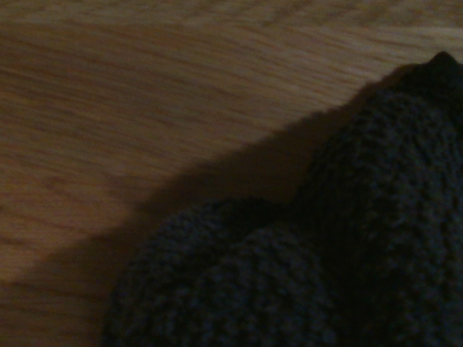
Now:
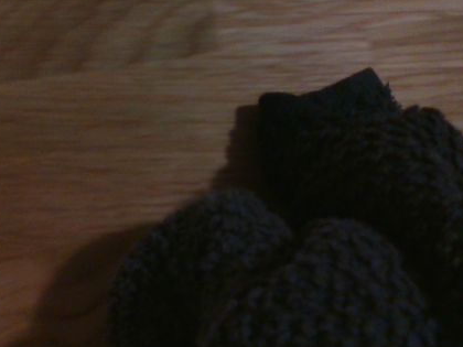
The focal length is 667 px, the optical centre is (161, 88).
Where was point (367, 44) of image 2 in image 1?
out of view
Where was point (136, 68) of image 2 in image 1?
out of view
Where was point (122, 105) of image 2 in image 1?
out of view
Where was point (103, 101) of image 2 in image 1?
out of view
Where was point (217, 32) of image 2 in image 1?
out of view
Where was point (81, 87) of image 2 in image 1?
out of view
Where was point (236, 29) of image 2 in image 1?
out of view
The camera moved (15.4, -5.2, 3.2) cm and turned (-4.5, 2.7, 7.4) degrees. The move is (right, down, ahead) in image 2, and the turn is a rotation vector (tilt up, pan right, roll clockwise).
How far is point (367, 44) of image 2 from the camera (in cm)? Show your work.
Same point in image 1: out of view, so can't triangulate
Depth ≈ 21.5 cm
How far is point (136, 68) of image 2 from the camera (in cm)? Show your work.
Same point in image 1: out of view, so can't triangulate
Depth ≈ 20.4 cm
